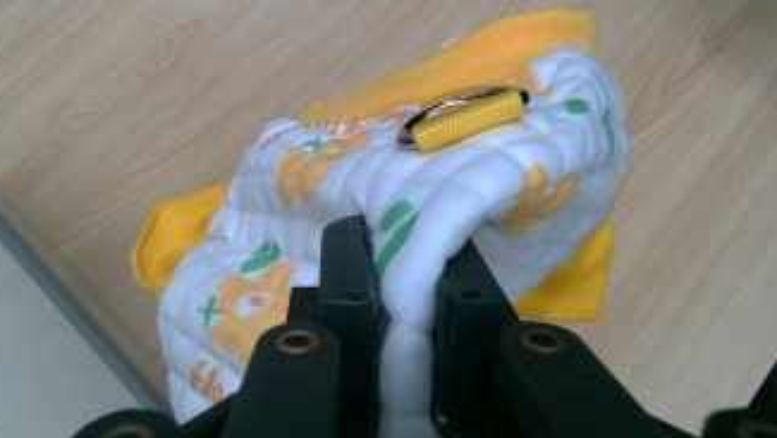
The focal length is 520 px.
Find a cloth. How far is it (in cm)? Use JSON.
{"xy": [515, 190], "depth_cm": 9.2}
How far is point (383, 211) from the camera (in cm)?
9.9
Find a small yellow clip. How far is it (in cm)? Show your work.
Pixel: (476, 111)
Endpoints: (397, 141), (524, 92)
Span in the image = √((524 − 397)² + (141 − 92)²) = 136 px
Real span ≈ 2.7 cm
Depth = focal length × real span / span in the image = 520 × 2.7 / 136 = 10.3 cm
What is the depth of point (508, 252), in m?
0.122
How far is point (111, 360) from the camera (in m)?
0.207
